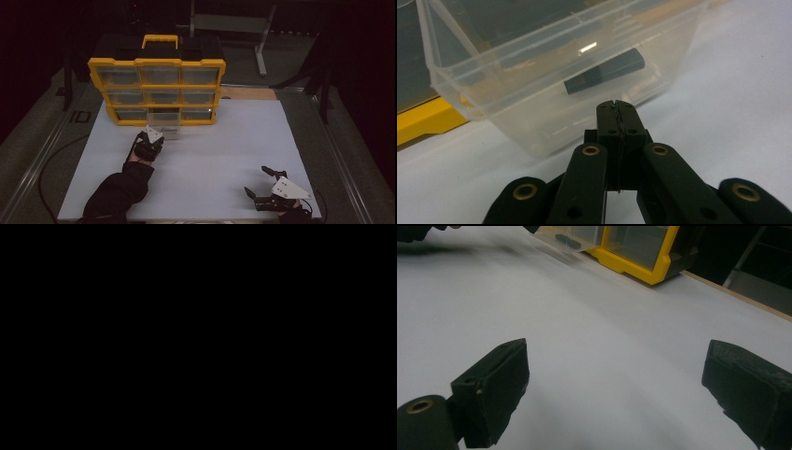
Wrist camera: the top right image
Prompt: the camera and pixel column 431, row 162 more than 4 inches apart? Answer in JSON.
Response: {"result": true}

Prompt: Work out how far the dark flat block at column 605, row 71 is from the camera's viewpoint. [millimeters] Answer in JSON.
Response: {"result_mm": 147}

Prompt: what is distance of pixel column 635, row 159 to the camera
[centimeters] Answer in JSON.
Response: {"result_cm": 8.0}

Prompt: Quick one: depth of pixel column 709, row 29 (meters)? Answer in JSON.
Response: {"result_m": 0.208}

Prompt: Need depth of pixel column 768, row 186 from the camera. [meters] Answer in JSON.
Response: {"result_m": 0.124}

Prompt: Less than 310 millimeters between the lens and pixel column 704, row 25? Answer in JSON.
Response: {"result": true}

